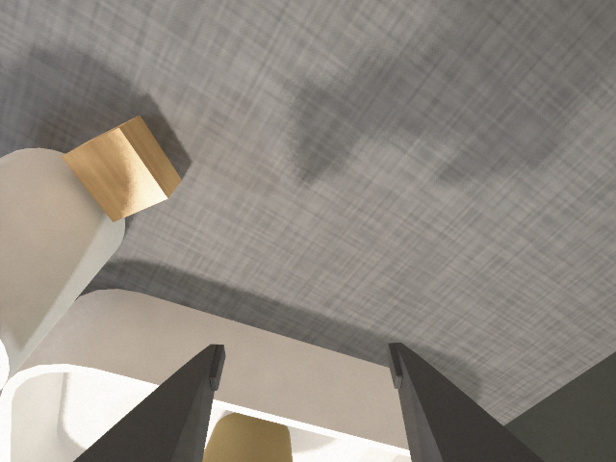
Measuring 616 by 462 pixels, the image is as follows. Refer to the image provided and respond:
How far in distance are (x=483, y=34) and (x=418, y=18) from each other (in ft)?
0.099

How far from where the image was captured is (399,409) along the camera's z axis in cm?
24.6

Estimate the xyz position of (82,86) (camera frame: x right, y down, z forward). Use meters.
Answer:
(-0.107, -0.069, 0.179)

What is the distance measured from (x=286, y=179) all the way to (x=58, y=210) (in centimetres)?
10.6

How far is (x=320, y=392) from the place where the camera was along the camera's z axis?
0.761 ft

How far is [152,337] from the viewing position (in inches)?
8.58

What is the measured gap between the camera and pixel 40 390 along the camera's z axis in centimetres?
24.2

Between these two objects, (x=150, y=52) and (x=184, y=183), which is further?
(x=184, y=183)

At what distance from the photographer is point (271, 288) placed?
23.8cm

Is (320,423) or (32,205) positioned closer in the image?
(32,205)

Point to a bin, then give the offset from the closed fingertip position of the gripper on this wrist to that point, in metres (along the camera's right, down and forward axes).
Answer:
[163, 345], offset (-0.082, 0.019, 0.070)

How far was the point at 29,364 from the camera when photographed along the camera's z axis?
19.4 cm

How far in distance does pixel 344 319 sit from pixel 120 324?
0.445 ft

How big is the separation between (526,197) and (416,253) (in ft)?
0.215

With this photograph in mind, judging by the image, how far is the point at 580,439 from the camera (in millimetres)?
1655

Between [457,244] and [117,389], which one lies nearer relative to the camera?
[457,244]

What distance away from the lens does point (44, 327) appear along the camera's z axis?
15.4 cm

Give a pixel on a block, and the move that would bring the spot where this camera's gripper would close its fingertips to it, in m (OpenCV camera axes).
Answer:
[124, 169], offset (-0.084, -0.074, 0.029)

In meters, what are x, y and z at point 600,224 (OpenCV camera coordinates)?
(0.165, -0.004, 0.213)
